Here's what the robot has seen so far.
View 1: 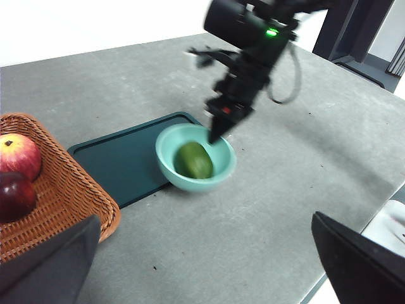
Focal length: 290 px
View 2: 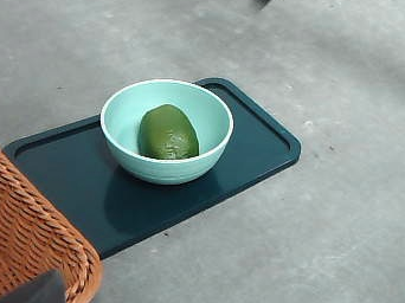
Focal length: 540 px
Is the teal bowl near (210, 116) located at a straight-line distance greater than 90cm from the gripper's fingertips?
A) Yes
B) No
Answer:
B) No
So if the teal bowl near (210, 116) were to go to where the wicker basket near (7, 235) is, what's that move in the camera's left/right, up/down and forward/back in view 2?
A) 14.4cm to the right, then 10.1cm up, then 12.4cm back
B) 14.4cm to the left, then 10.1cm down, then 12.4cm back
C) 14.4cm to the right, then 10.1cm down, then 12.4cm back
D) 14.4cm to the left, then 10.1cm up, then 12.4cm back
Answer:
B) 14.4cm to the left, then 10.1cm down, then 12.4cm back
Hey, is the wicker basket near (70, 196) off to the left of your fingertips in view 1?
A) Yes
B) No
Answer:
A) Yes
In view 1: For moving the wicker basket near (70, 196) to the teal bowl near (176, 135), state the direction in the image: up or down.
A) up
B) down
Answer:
A) up
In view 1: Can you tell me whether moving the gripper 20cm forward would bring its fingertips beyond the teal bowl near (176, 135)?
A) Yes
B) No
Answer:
B) No
